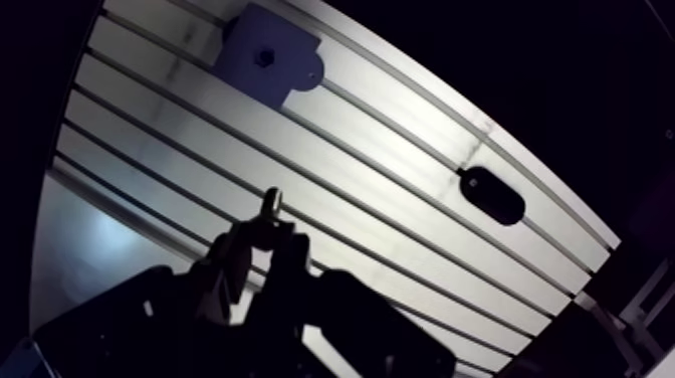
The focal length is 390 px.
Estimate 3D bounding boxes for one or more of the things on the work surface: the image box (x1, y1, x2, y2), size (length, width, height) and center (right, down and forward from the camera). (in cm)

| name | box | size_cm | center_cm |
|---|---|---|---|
| black oval object | [460, 167, 525, 225] | [8.9, 4.2, 3.2] | [18.7, 0.6, 44.1] |

